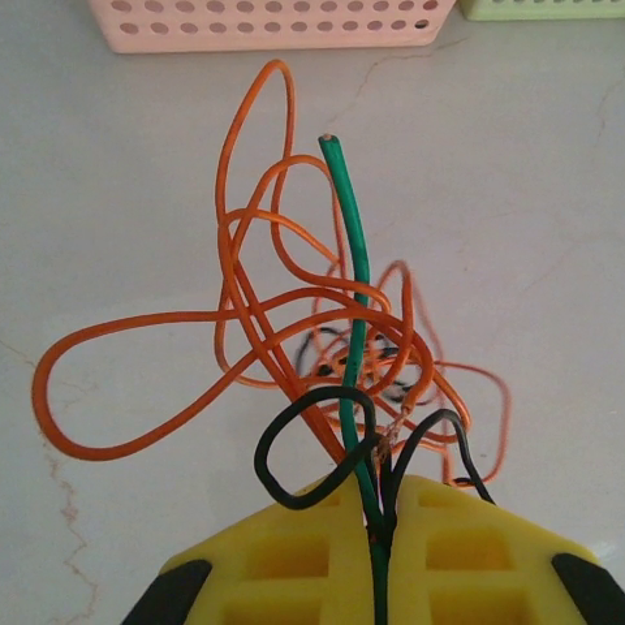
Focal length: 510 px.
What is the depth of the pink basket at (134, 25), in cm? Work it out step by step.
Physical span: about 18.7 cm
Edge pixels: (100, 26), (440, 26)
Apparent span = 440 - 100 = 340 px
Depth = focal length * physical span / apparent span = 510 * 18.7 / 340 = 28.1 cm
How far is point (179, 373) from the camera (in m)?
0.255
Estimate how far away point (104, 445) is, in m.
0.241
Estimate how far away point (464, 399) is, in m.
0.283
